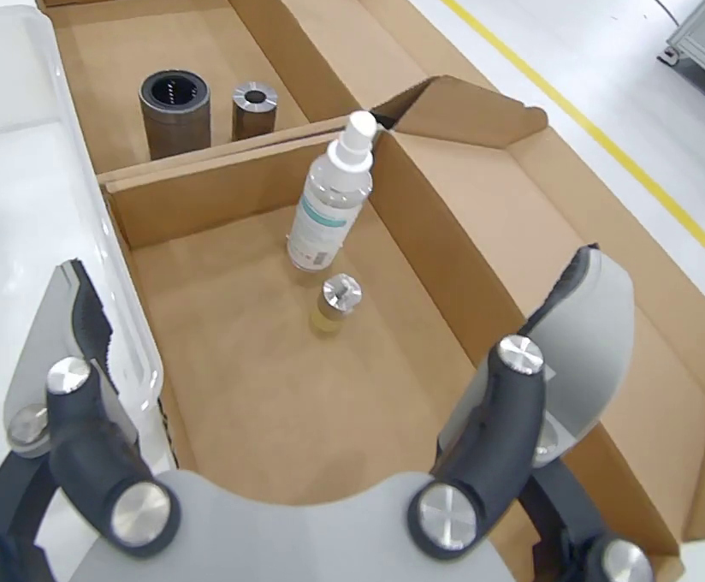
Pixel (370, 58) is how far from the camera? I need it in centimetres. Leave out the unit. 40.3
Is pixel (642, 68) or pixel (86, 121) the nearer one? pixel (86, 121)
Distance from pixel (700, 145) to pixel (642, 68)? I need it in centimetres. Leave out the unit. 60.7
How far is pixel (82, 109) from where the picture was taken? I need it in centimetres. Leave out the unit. 32.7
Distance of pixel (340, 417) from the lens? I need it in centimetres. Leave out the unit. 28.5
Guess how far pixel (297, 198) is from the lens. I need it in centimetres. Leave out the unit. 34.0
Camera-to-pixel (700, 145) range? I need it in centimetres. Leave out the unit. 198.9
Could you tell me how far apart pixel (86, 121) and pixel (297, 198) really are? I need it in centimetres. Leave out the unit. 20.2
